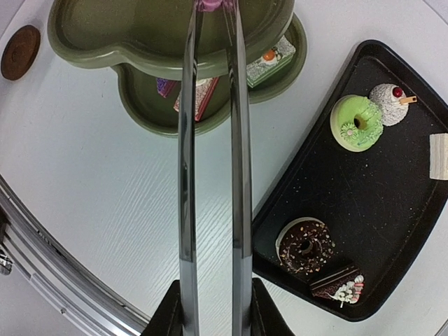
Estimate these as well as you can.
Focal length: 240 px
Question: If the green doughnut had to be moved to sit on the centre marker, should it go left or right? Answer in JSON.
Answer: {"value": "left"}

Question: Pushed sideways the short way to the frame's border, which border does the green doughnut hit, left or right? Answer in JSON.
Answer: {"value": "right"}

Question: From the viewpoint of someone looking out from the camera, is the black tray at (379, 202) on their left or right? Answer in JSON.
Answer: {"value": "right"}

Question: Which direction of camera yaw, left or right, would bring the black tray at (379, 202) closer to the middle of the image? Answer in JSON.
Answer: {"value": "right"}

